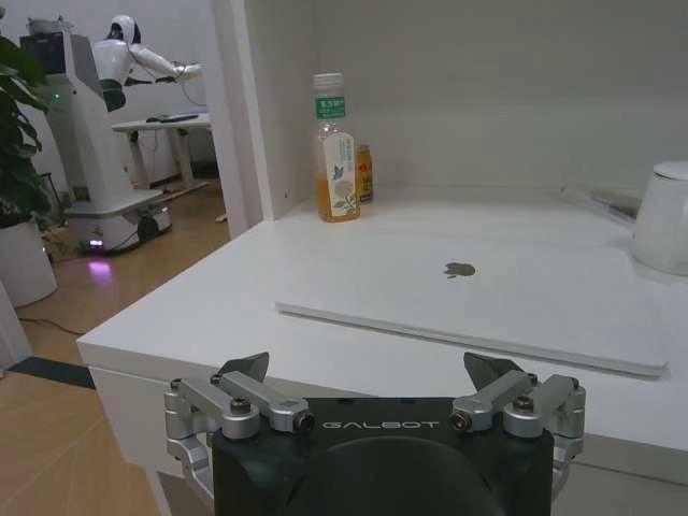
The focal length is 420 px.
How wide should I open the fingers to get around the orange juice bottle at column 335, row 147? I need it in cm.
5.3 cm

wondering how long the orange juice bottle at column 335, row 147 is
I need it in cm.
20.2 cm

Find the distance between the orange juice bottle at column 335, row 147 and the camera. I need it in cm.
58.4 cm

